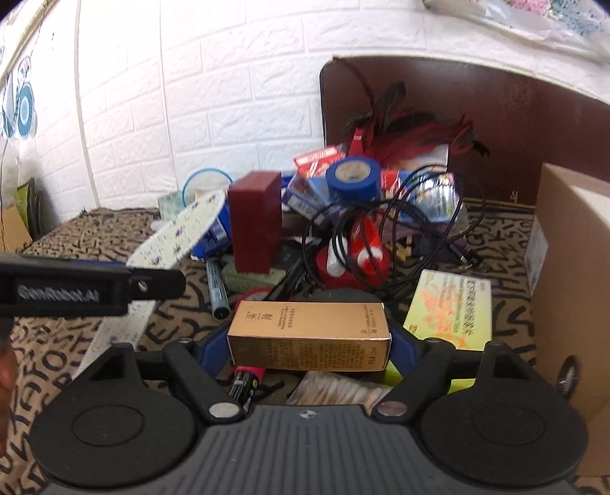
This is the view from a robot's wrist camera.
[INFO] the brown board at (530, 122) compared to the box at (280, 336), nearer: box
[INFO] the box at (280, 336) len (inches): 3
